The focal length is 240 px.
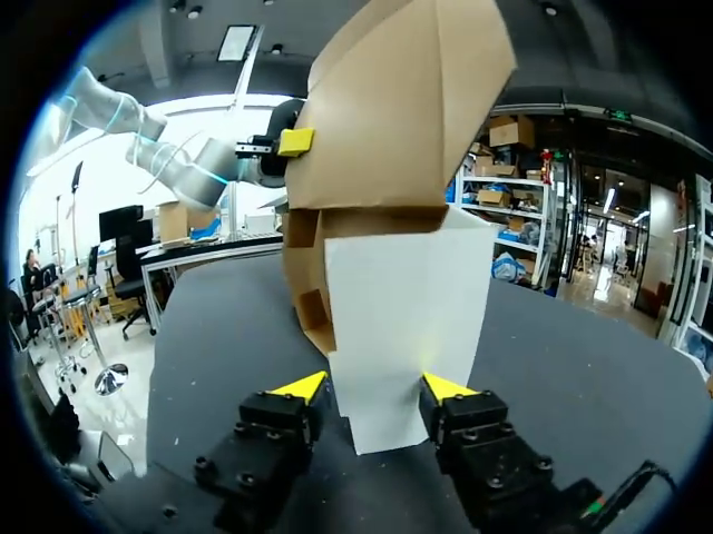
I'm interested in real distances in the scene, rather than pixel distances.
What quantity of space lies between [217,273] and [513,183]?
2.711m

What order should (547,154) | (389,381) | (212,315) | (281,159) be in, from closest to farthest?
(389,381) → (281,159) → (212,315) → (547,154)

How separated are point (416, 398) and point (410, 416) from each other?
0.019 meters

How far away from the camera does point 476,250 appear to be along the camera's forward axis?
0.317 ft

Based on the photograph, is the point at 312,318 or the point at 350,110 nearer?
the point at 350,110

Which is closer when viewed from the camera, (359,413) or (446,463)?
(446,463)

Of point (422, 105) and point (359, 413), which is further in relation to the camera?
point (359, 413)

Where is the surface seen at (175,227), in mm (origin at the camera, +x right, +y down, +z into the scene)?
(-1420, -416, 1207)

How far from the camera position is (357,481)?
0.342ft

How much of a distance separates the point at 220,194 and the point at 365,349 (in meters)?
0.479

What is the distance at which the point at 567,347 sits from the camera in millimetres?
234

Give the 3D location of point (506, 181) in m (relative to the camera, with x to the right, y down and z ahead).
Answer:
(1.487, -1.142, 2.096)

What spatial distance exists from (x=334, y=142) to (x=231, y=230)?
4.399 feet

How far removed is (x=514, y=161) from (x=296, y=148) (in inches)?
107.57

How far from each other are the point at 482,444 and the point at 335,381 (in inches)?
2.61

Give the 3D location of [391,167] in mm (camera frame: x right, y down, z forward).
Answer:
(9, -52, 93)

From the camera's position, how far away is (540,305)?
38.3 centimetres

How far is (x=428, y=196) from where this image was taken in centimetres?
8.1

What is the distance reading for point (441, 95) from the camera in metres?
0.065

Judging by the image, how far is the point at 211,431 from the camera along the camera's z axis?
118mm

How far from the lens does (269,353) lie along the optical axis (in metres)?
0.225

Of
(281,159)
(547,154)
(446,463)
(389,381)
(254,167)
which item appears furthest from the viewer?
(547,154)

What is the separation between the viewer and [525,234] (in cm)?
211.4
